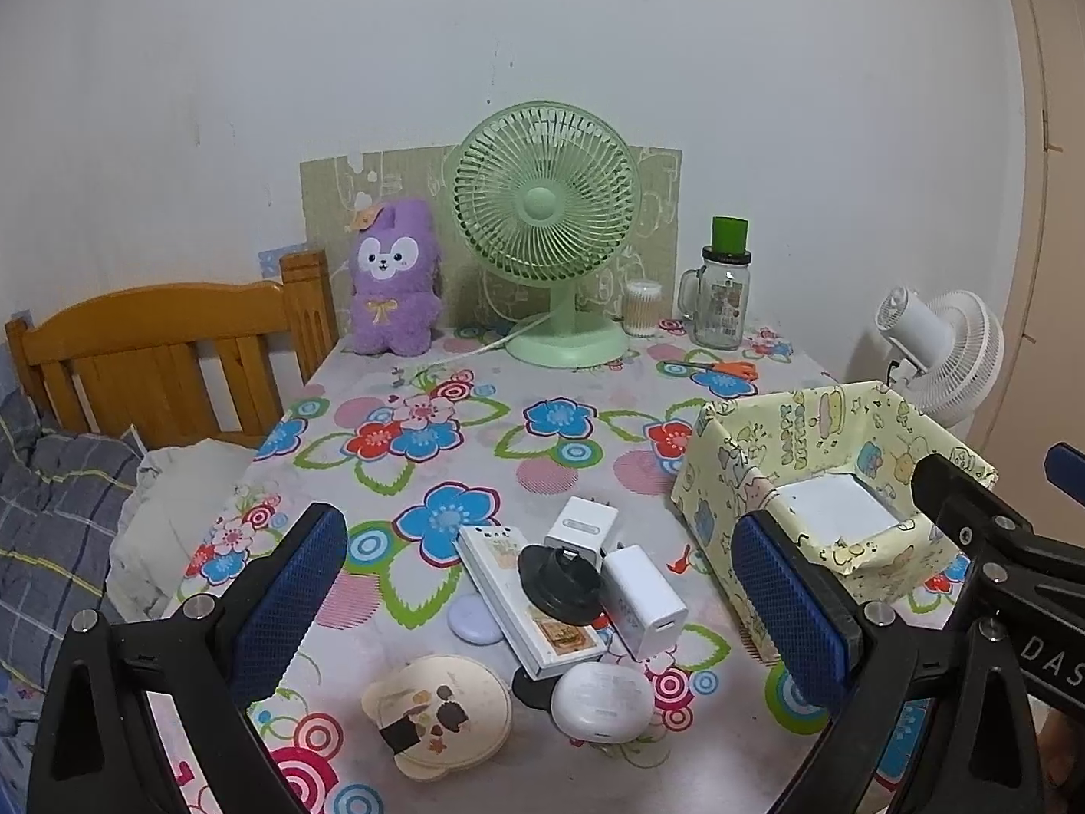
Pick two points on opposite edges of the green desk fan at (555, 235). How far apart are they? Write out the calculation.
Actual size ≈ 19.3 cm
Edges: (484, 265), (640, 200)
Size in the image = √((640 - 484)² + (265 - 200)²) = 169 px
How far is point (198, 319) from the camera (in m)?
0.66
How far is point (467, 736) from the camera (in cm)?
18.8
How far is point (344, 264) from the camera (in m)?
0.69
